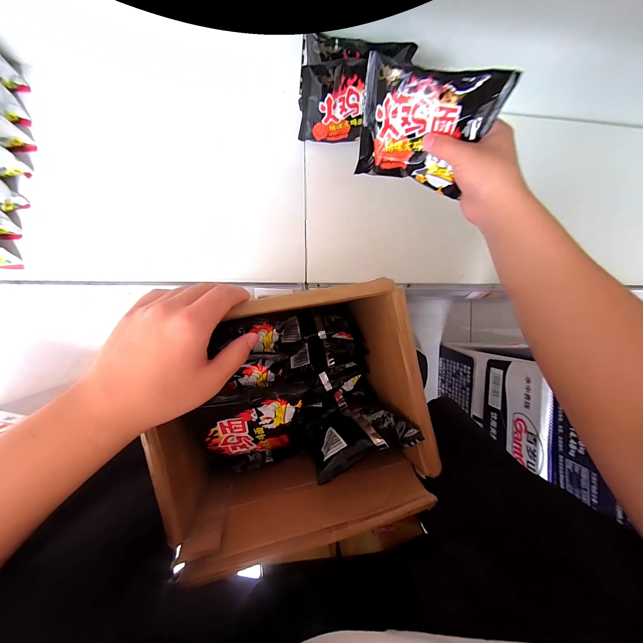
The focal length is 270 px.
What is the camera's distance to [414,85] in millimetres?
305

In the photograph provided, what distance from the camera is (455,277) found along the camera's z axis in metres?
0.549

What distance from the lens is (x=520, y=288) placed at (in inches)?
11.83

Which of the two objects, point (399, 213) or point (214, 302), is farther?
point (399, 213)

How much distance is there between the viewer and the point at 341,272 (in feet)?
2.085

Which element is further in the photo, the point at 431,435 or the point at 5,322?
the point at 5,322

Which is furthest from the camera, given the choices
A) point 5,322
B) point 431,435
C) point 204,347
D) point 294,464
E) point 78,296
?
point 78,296

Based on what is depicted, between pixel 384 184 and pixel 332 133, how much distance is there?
0.142m

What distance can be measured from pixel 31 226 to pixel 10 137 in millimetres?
127

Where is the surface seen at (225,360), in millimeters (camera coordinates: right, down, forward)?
(-82, 33, 233)

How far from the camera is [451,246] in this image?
1.751ft

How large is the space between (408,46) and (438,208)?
24.2 centimetres

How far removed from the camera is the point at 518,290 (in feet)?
0.996

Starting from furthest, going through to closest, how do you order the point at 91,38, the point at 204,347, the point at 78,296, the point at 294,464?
the point at 78,296 → the point at 91,38 → the point at 294,464 → the point at 204,347

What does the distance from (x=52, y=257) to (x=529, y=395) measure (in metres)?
0.827

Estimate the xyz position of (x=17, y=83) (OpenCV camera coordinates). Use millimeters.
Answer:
(-466, -364, 419)

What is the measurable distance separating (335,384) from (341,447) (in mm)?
127

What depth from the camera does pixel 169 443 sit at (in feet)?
0.980

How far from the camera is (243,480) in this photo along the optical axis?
35.7cm

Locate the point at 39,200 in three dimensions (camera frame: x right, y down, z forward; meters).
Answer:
(-0.466, -0.199, 0.452)

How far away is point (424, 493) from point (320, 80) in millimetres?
538

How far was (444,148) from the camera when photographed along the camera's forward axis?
1.030ft

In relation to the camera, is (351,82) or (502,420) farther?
(502,420)
